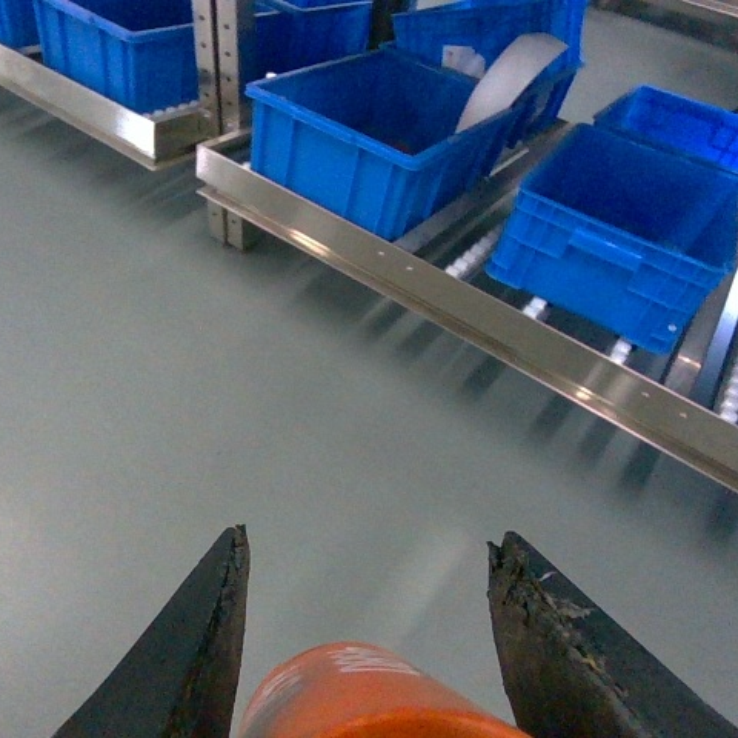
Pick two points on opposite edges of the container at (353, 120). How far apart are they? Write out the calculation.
True size ≈ 45.1 cm
Edges: (270, 79), (475, 182)
Size in the image = √((475 - 270)² + (182 - 79)²) = 229 px
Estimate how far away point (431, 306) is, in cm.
106.4
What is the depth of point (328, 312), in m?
1.469
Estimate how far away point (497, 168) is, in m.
1.383
